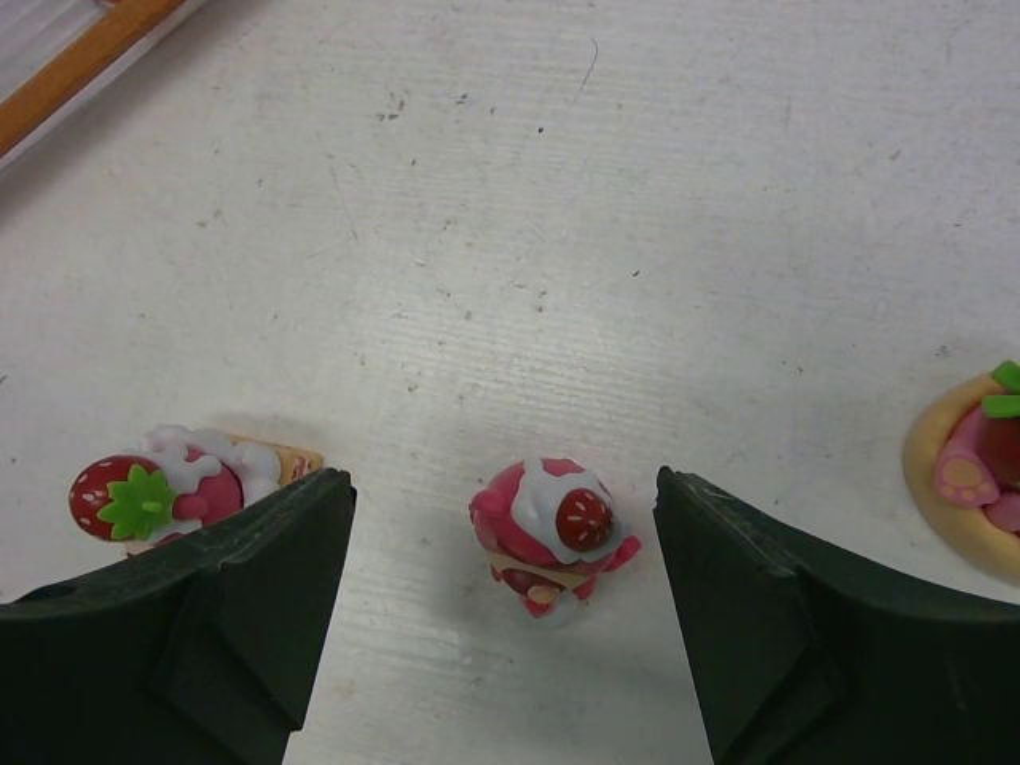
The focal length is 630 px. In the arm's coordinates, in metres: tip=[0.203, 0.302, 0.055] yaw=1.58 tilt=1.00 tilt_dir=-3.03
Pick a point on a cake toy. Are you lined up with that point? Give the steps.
Cake toy: at (550, 533)
Where the gripper would land, going straight down: (523, 459)
Offset right in the image ≈ 0.014 m
Offset up in the image ≈ -0.016 m
Image right, in the arm's axes = (cos(yaw), sin(yaw)) = (cos(1.58), sin(1.58)) = (-0.009, 1.000)
Image up, in the arm's axes = (-sin(yaw), cos(yaw)) = (-1.000, -0.009)
Move = offset right · image right + offset up · image up = 0.014 · (-0.009, 1.000) + (-0.016) · (-1.000, -0.009) = (0.016, 0.014) m
Goal = tip + move = (0.203, 0.302) + (0.016, 0.014) = (0.219, 0.316) m
Distance to move = √(0.016² + 0.014²) = 0.021 m
Lined up (within 0.02 m)? 0.021 ≥ 0.02, so no
